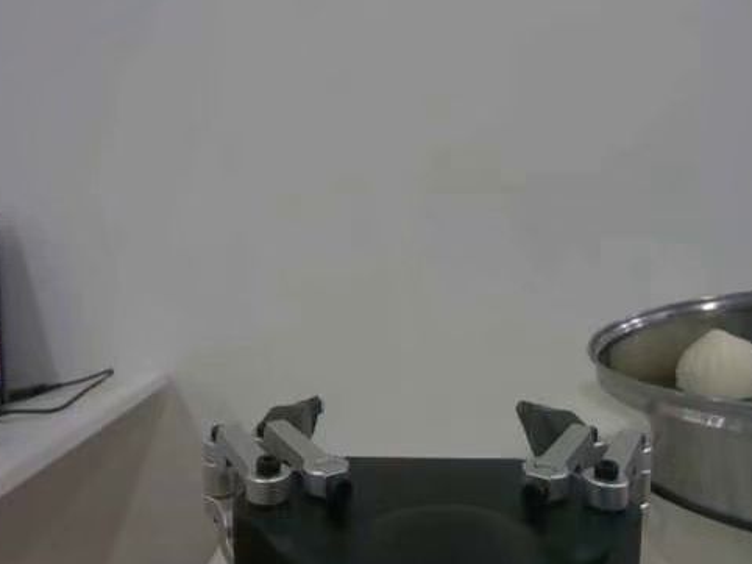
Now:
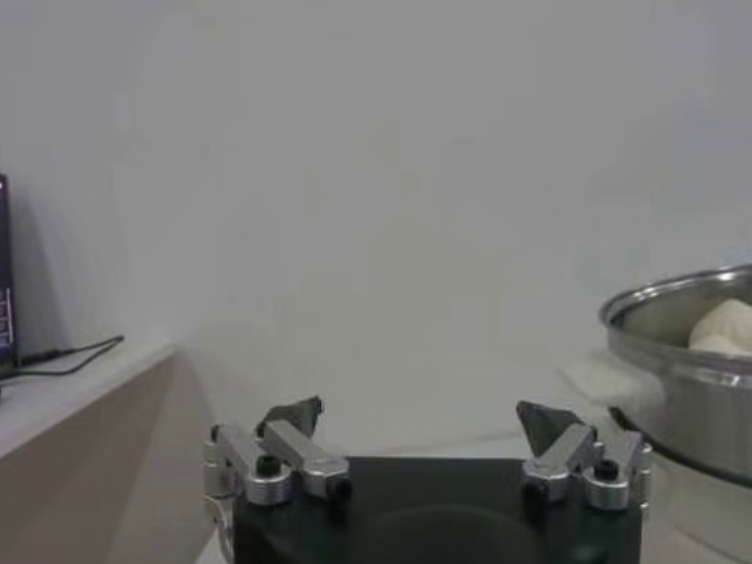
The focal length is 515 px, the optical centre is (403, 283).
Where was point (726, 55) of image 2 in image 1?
[704, 86]
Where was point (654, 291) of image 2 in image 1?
[640, 322]
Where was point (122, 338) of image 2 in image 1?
[112, 371]
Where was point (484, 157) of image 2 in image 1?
[471, 186]
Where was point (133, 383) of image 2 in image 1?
[123, 416]
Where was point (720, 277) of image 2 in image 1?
[702, 307]
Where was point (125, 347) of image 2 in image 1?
[115, 381]
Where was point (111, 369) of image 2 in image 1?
[101, 405]
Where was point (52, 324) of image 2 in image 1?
[40, 358]
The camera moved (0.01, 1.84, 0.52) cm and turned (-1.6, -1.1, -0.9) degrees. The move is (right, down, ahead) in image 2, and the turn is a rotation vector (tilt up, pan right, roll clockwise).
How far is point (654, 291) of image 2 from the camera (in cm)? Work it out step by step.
Same point in image 1: (640, 322)
Lens distortion: small
Corrected for the turn = (640, 322) rotated by (1.6, 1.1, 0.9) degrees = (651, 312)
Shift in y = 312 - 291 = 21 px
Pixels from centre = 312 - 283 = 29 px
Depth = (focal length × move down - pixels from centre × move ahead) / shift = (515 × 1.84 - 29 × 0.52) / 21 = (947.6 - 15.08) / 21 = 932.52 / 21 = 44.4 cm
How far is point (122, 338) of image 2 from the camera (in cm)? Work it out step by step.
Same point in image 1: (112, 371)
Lens distortion: small
Corrected for the turn = (112, 371) rotated by (1.6, 1.1, 0.9) degrees = (125, 351)
Shift in y = 351 - 338 = 13 px
Pixels from centre = 351 - 283 = 68 px
Depth = (focal length × move down - pixels from centre × move ahead) / shift = (515 × 1.84 - 68 × 0.52) / 13 = (947.6 - 35.36) / 13 = 912.24 / 13 = 70.2 cm
